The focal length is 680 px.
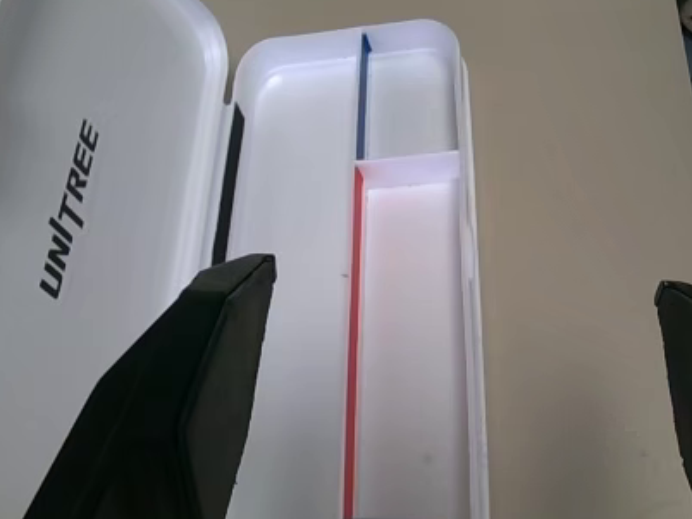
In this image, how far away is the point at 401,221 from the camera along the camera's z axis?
0.231 metres

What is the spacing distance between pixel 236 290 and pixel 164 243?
126mm

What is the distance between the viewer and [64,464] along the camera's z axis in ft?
0.259

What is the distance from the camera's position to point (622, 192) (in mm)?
217

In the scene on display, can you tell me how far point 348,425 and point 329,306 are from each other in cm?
4.0

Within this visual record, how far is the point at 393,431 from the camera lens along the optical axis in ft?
0.656

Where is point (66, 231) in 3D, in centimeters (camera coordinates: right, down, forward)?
(-7.5, -0.7, 19.3)

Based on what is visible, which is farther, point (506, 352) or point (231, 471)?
point (506, 352)

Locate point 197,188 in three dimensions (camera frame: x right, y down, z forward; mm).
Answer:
(-51, -24, 243)

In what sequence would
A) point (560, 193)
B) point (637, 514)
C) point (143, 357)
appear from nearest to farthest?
point (143, 357)
point (637, 514)
point (560, 193)

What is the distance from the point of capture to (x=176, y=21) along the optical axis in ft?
0.818

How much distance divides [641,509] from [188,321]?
0.456ft

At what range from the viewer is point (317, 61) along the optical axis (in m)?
0.268

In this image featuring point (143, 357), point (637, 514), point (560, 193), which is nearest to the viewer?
point (143, 357)

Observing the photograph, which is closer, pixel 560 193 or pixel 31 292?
pixel 31 292

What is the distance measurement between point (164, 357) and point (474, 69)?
0.651 ft

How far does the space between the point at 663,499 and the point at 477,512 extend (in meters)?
0.050

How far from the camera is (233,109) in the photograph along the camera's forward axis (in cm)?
25.9

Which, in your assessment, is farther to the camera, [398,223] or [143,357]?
[398,223]

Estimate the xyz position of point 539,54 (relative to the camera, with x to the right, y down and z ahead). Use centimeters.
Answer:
(7.3, -7.8, 25.2)

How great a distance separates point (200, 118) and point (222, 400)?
0.570ft

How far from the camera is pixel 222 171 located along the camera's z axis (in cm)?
24.9

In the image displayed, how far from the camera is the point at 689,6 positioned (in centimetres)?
111.2
